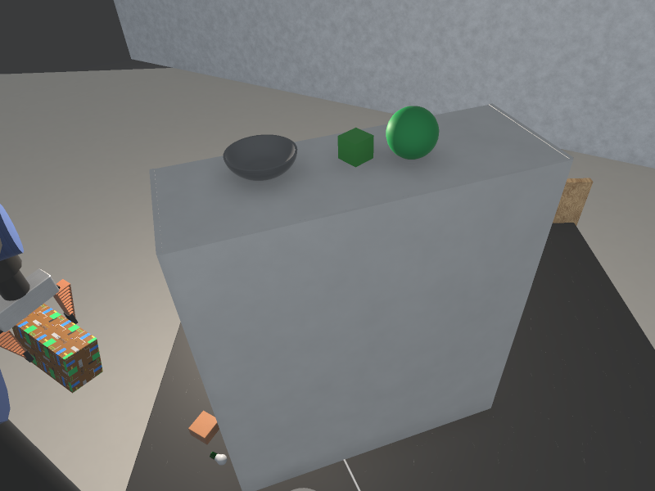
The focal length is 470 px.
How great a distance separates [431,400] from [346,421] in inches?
6.65

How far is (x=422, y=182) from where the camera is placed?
1.893ft

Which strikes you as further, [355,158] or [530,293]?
[530,293]

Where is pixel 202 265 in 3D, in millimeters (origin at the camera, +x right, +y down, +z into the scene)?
(-136, 22, 517)

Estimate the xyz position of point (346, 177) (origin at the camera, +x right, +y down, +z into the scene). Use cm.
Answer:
(2.4, -8.6, 59.3)

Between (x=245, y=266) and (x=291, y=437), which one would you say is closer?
(x=245, y=266)

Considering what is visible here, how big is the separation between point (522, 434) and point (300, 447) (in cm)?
44.4

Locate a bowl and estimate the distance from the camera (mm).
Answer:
(260, 156), 629 mm

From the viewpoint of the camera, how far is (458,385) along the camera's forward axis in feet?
2.858

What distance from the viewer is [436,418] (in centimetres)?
92.5

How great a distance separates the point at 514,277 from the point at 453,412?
352 millimetres

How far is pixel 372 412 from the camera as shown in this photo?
830 mm

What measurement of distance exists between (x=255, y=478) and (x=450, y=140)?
660 millimetres

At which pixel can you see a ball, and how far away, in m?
(412, 132), 0.572 m

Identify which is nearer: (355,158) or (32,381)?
(355,158)

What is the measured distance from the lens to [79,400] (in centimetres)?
200.1

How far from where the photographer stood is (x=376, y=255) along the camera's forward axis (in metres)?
0.594

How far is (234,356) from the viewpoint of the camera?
62.4 centimetres

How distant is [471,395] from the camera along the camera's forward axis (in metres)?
0.912

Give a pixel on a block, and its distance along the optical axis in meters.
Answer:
[204, 427], 0.940 meters
